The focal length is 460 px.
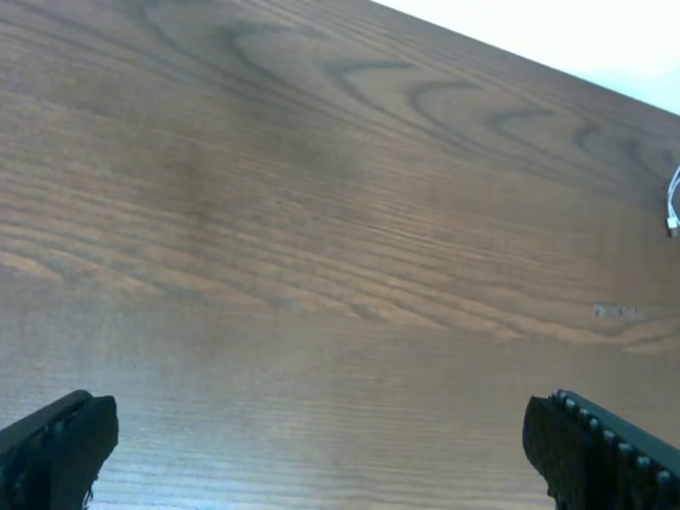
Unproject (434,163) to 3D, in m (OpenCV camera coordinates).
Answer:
(0.101, -0.099, 0.502)

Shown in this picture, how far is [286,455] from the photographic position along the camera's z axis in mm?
386

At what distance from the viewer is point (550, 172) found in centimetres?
56.5

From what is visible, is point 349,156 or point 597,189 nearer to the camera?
point 349,156

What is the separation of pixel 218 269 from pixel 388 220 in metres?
0.176

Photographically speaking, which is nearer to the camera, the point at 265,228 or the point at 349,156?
the point at 265,228

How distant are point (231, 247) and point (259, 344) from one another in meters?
0.089

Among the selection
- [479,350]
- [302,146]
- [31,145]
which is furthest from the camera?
[479,350]

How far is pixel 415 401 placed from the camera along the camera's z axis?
44.0cm

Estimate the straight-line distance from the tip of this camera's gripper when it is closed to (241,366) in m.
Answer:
0.307

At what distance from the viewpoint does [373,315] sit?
440 mm

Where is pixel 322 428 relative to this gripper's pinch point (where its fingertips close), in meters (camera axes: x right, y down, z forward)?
(-0.012, 0.118, 0.306)

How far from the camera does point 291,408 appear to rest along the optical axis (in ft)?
1.293

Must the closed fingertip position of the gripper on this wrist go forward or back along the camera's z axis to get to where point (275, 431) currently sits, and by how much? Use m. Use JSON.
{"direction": "forward", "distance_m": 0.291}

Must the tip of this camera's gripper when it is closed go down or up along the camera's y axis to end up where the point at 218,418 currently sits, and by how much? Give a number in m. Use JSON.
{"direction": "down", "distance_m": 0.100}

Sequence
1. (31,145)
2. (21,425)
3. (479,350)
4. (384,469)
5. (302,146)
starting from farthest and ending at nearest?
(479,350)
(302,146)
(384,469)
(31,145)
(21,425)

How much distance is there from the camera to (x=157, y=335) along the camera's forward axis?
0.365 metres

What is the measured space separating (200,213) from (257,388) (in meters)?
0.158

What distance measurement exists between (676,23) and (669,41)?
0.107 ft

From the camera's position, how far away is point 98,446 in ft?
0.315

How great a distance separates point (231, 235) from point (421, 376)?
224 millimetres

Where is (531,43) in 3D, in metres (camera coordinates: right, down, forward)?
(0.233, -0.258, 0.565)

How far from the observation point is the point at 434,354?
0.456 metres

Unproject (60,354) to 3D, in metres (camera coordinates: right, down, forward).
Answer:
(-0.211, 0.075, 0.337)

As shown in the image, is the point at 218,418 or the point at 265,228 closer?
the point at 218,418

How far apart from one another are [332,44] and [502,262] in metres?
0.297

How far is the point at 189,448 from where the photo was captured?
35.8 centimetres
